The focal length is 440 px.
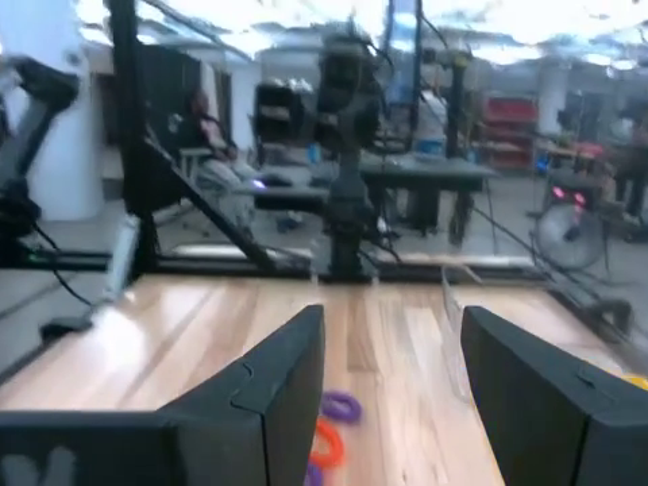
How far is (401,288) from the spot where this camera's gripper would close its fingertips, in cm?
67.5

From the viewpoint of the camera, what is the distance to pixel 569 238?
10.792 feet

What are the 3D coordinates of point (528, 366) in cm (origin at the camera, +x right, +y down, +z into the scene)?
(3.4, 2.1, 7.1)

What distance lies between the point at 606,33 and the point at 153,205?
3951 millimetres

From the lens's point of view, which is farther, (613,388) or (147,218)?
(147,218)

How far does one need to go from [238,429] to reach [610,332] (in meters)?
0.679

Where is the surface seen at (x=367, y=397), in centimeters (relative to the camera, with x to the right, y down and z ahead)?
(4.8, 16.6, 46.7)

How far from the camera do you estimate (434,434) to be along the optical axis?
41.1 cm

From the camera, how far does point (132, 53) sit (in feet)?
2.307

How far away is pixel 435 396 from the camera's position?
467 mm

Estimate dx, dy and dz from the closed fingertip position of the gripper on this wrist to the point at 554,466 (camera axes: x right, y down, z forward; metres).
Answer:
(0.018, 0.015, -0.043)

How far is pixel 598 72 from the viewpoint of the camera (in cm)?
343.1

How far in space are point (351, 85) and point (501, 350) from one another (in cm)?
45.7

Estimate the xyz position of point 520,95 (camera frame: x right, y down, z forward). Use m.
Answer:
(1.676, -1.260, 3.632)

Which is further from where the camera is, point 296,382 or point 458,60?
point 458,60

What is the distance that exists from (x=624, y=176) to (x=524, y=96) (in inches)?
43.45

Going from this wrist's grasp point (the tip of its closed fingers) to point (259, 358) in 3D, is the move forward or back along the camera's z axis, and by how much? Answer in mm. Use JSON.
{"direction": "back", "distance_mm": 31}

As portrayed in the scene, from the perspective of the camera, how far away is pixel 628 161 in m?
3.555

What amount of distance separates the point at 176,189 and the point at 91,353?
318 mm

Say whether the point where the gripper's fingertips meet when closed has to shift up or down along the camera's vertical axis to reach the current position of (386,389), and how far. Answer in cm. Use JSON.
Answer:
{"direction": "down", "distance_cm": 14.3}

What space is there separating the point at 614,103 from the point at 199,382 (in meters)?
4.127

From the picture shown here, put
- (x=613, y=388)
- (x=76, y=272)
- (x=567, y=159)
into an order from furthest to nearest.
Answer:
(x=567, y=159) > (x=76, y=272) > (x=613, y=388)

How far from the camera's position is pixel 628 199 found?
364.0 cm

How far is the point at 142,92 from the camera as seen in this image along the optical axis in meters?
0.730

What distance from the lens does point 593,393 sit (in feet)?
0.199

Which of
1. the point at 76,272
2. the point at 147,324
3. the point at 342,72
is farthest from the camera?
the point at 76,272

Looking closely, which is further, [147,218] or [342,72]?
[147,218]
